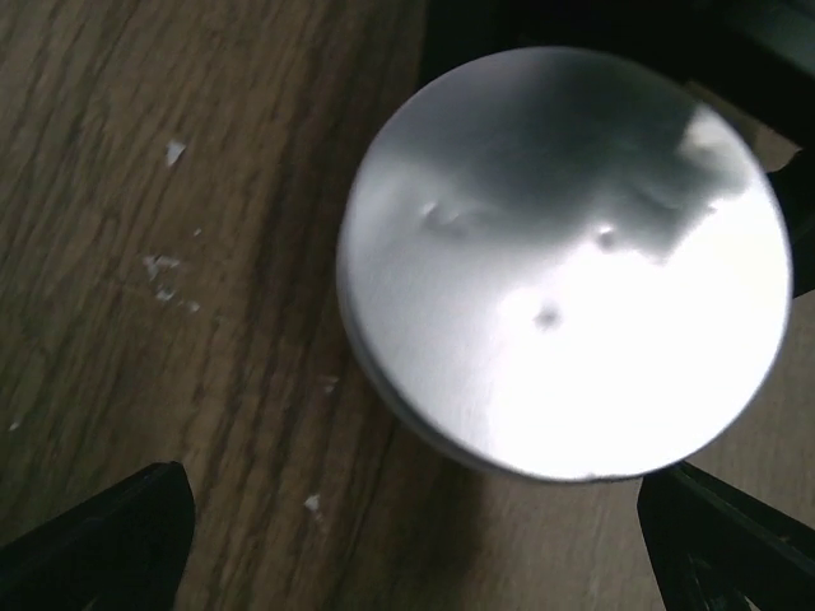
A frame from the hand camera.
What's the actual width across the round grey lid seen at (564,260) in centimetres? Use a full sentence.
The width across the round grey lid seen at (564,260) works out to 8.1 centimeters.
